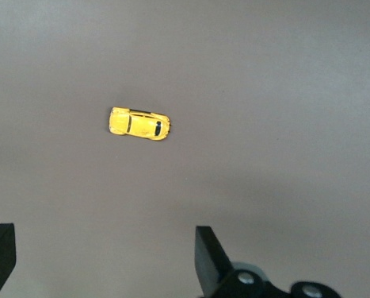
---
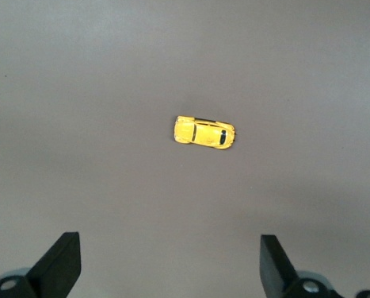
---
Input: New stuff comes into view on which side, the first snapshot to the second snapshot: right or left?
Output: Left
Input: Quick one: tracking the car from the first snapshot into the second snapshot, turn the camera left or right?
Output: Right
